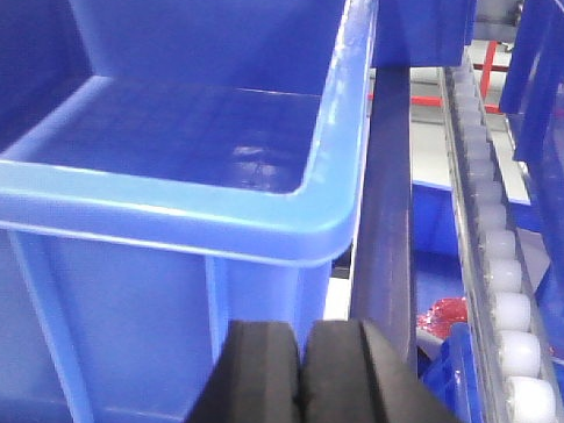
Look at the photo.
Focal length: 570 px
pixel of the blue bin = column 309, row 194
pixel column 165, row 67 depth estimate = 63.6 centimeters
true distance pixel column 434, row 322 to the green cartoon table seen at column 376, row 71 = green cartoon table not found
